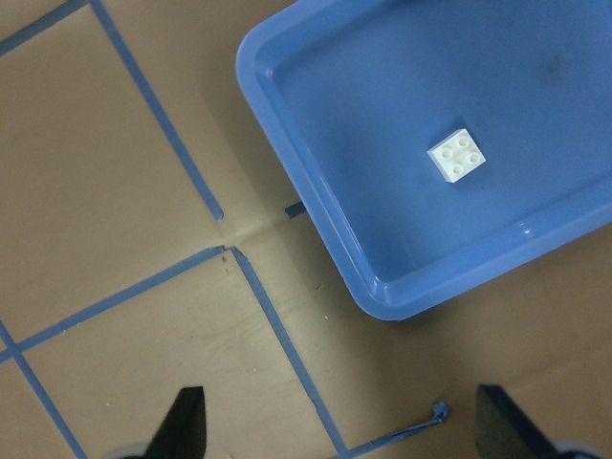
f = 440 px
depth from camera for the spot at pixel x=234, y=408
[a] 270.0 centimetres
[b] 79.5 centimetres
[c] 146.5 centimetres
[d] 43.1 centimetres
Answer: [d]
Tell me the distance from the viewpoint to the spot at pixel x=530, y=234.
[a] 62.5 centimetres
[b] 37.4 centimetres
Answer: [b]
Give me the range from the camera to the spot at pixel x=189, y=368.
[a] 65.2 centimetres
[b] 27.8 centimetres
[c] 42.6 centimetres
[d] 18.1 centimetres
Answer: [c]
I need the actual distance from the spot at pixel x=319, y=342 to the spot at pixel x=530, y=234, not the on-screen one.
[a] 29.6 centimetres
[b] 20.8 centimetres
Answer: [b]
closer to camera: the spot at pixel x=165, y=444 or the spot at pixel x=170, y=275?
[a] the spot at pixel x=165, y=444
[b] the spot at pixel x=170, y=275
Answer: [a]
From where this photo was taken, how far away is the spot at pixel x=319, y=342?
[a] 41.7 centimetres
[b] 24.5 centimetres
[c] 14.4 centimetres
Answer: [a]
